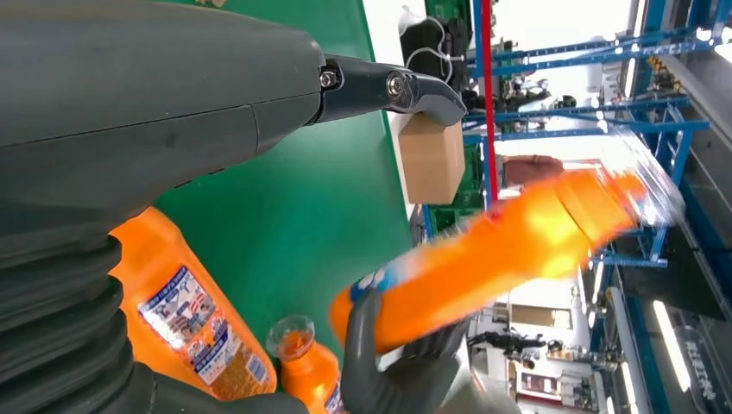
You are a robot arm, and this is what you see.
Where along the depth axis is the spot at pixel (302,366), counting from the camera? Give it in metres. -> The z-distance from the camera to the spot at pixel (302,366) is 0.487 metres.
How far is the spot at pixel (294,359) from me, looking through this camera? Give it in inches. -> The camera is separated from the spot at pixel (294,359) by 19.0 inches.
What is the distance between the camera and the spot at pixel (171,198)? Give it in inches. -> In camera coordinates, the spot at pixel (171,198) has a depth of 13.8 inches.
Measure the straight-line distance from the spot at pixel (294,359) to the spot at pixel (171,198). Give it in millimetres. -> Straight-line distance, the spot at pixel (294,359) to the spot at pixel (171,198): 261 millimetres.
